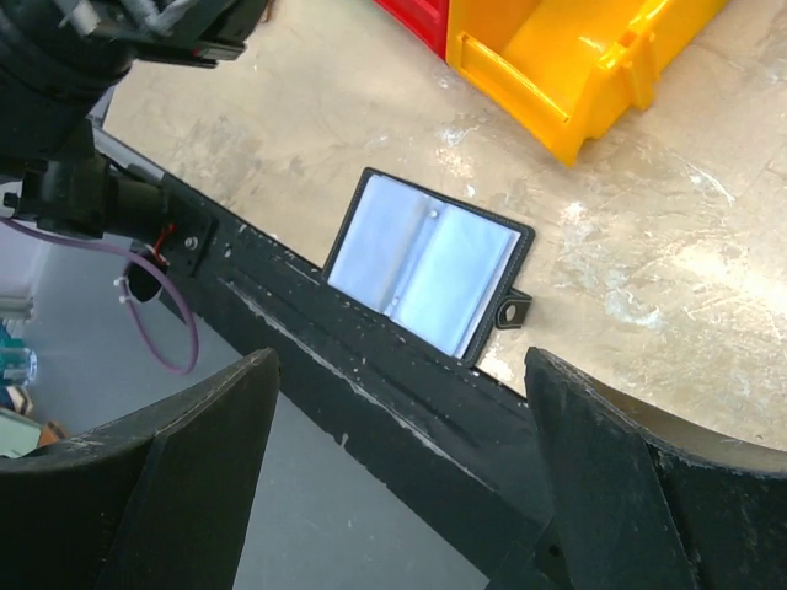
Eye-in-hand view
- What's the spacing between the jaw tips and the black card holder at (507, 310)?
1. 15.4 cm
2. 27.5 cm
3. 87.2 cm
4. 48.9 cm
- 1. 15.4 cm
